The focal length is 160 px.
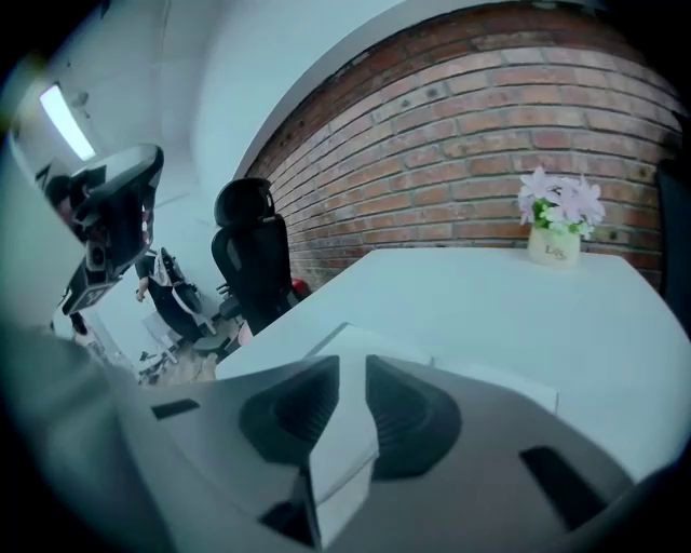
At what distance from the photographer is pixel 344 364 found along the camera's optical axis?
0.712ft

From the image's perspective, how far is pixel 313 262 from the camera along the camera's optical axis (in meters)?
1.035

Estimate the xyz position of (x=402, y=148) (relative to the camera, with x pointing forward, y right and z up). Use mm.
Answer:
(419, 161, 396)

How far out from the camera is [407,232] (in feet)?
1.825

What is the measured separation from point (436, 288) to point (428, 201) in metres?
0.312

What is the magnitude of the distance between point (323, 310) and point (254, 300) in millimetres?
390

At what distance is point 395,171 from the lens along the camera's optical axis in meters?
0.471

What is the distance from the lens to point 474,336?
0.185 metres

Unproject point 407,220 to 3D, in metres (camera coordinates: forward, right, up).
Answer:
(0.534, 0.199, 0.190)

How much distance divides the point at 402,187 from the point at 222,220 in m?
0.624

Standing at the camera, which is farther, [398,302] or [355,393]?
[398,302]

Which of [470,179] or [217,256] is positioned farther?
[217,256]

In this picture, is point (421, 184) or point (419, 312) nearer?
point (419, 312)

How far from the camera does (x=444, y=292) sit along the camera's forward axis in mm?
288

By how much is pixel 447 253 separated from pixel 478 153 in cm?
29.3

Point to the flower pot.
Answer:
(556, 248)

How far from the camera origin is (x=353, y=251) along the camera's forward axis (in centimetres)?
76.6

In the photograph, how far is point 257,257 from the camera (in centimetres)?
59.4
